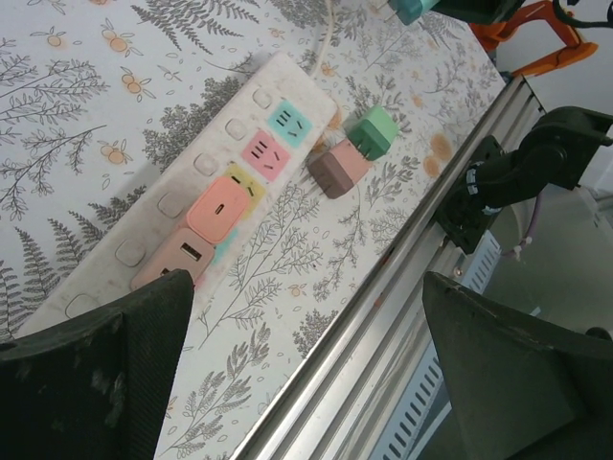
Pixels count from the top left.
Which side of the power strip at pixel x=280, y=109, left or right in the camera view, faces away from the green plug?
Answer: left
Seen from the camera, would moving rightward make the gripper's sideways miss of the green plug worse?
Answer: no
